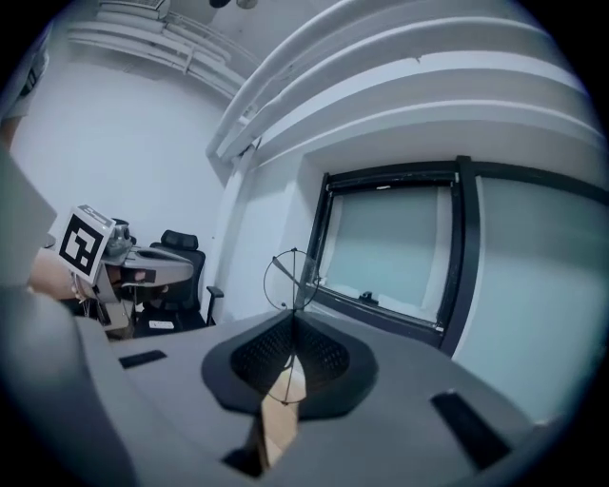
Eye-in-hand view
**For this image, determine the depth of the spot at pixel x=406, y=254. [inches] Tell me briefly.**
In this image, the depth of the spot at pixel x=406, y=254 is roughly 26.5 inches.

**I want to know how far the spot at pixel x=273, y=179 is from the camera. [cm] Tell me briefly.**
In this image, the depth of the spot at pixel x=273, y=179 is roughly 110.5 centimetres.

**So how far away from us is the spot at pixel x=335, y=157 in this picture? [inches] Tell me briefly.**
The spot at pixel x=335, y=157 lies at roughly 32.9 inches from the camera.

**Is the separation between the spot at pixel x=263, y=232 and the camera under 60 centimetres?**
No.

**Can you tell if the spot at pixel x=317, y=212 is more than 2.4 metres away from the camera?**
No.

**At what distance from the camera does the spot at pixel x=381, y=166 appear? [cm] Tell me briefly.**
Along the camera's viewing axis, the spot at pixel x=381, y=166 is 78.8 centimetres out.

